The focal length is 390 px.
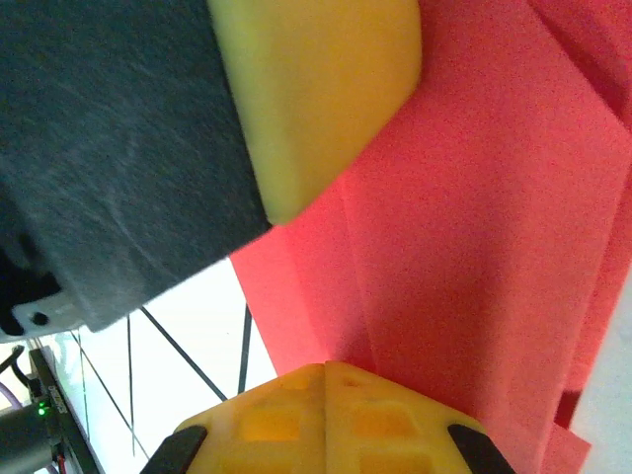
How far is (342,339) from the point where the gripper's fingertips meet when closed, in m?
0.012

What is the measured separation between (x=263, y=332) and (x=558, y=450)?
78 millimetres

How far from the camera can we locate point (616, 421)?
0.057 metres

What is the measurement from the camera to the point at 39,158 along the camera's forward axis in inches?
1.76

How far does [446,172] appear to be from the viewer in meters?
0.068

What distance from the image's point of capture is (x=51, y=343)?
383 mm

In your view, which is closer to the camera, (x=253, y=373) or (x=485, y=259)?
(x=485, y=259)

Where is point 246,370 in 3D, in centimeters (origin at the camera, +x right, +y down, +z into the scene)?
(-2.3, 4.3, 12.9)

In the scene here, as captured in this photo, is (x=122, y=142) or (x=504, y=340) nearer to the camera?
(x=122, y=142)

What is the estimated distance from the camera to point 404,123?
0.072 m

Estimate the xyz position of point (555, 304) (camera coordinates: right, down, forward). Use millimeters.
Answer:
(37, 10, 60)

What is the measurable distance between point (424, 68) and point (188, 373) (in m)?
0.148

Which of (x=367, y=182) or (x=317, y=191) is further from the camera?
(x=367, y=182)

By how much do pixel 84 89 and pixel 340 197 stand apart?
5.4 cm

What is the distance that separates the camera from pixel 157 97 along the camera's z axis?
1.71 inches

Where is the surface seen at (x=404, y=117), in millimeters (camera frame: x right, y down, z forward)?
(16, -23, 71)

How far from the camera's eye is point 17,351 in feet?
1.343

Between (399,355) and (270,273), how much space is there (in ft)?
0.143

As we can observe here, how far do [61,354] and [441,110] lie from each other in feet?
1.340

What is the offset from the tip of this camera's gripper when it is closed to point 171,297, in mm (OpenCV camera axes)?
(-62, -11, 68)

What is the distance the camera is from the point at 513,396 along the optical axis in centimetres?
6.8

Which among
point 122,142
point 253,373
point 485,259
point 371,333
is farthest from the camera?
point 253,373

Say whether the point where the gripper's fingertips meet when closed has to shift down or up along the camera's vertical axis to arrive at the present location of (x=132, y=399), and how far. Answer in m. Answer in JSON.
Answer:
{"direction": "down", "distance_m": 0.057}

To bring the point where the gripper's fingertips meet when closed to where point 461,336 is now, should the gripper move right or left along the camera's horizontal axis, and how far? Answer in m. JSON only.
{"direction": "right", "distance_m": 0.025}

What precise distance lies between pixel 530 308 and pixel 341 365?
41 millimetres

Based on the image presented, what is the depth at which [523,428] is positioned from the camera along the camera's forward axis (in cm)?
6.8

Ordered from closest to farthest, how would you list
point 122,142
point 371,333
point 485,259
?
1. point 122,142
2. point 485,259
3. point 371,333
